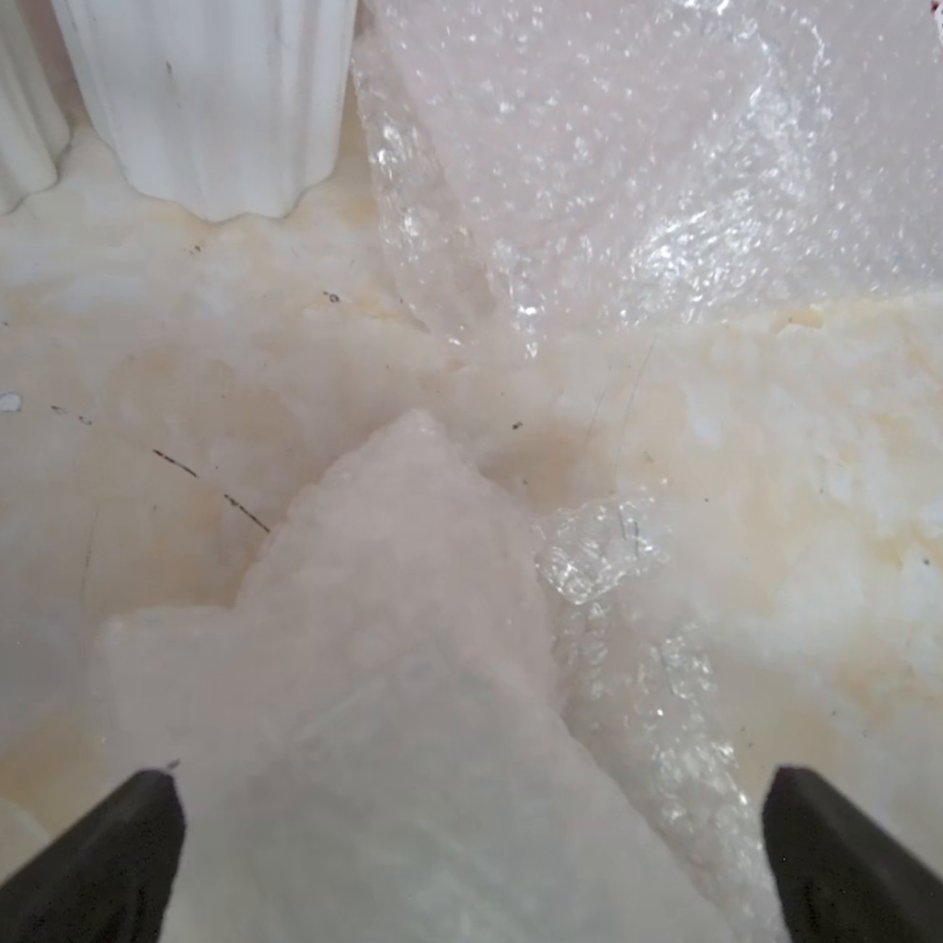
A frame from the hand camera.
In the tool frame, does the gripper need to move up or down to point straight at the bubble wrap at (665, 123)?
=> Up.
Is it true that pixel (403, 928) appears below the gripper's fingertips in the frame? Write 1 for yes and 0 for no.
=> 1.
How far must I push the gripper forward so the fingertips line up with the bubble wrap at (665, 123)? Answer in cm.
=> Roughly 15.8 cm.
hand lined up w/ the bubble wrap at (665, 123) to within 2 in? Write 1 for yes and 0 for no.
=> 0
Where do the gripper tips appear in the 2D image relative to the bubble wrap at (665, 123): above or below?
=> Below.
